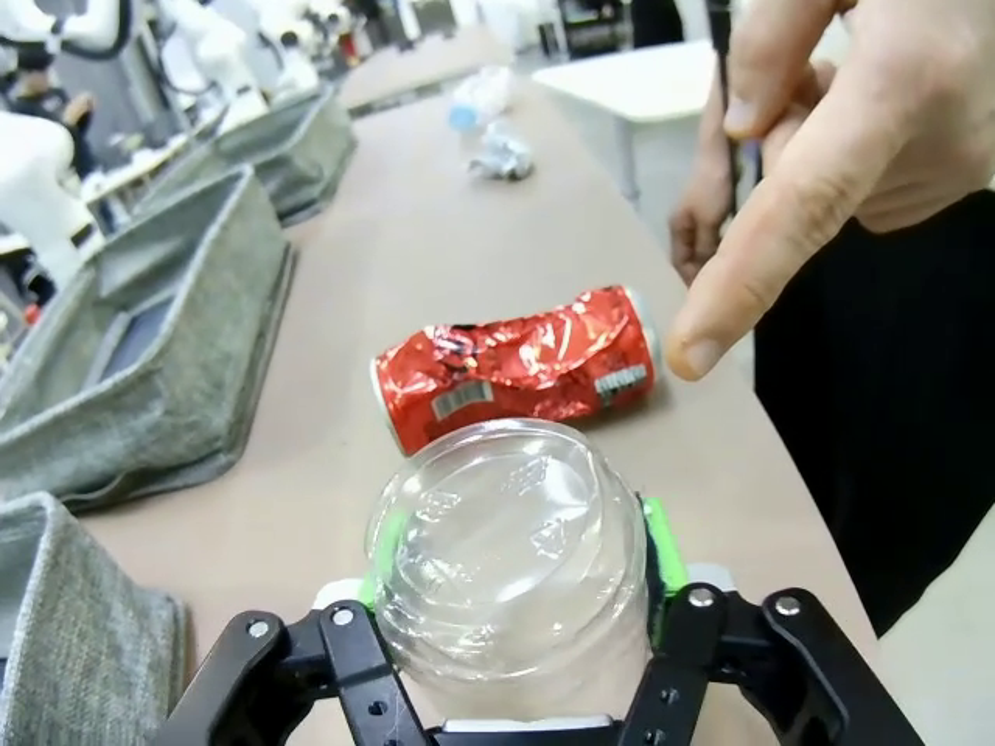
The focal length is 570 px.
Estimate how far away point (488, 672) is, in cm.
10.6
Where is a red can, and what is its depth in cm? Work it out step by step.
Position in the image: (523, 364)
Edges: (381, 401), (647, 341)
Size in pixels = sqrt((647 - 381)^2 + (401 - 341)^2) = 273 px
Real size: about 11.6 cm
Distance = focal length * real size / size in pixels = 570 * 11.6 / 273 = 24.2 cm
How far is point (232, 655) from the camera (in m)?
0.090
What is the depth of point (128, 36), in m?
0.545
